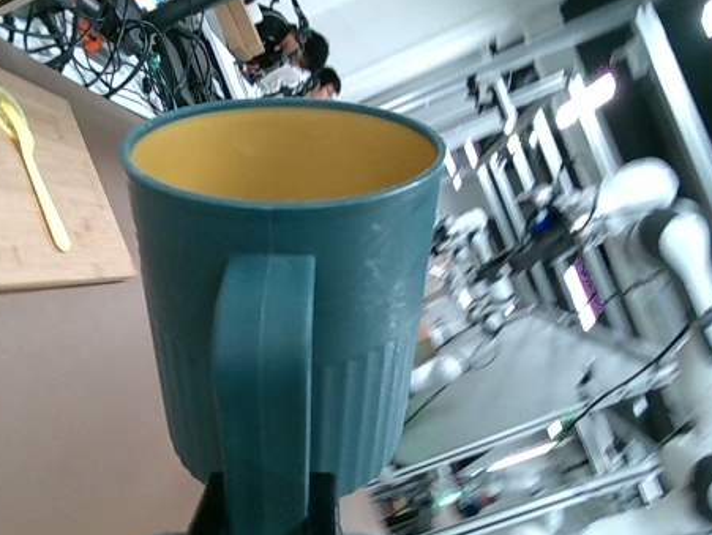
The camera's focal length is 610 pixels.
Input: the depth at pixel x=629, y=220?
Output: 109.3 cm
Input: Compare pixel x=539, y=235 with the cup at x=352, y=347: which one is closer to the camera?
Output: the cup at x=352, y=347
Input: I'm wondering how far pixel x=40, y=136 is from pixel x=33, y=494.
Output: 38.2 cm
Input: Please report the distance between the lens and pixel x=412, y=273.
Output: 13.5 cm
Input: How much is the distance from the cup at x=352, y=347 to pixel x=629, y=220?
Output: 107.4 cm
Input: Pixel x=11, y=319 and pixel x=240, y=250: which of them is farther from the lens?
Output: pixel x=11, y=319
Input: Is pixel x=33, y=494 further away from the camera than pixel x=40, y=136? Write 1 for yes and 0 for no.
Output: 0
